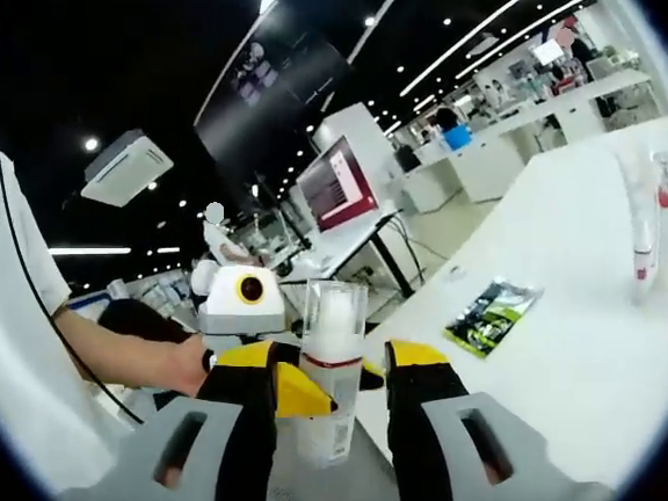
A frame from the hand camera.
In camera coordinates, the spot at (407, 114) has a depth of 494 centimeters.
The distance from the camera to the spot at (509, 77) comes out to 325 centimeters.
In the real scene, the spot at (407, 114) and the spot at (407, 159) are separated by 238 centimeters, point to point.
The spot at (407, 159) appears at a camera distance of 348 centimeters.
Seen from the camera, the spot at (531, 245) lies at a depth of 39 centimeters.
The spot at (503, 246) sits 46 centimeters from the camera.
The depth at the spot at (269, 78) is 54 centimeters.
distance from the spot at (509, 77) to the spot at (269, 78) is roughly 582 centimeters
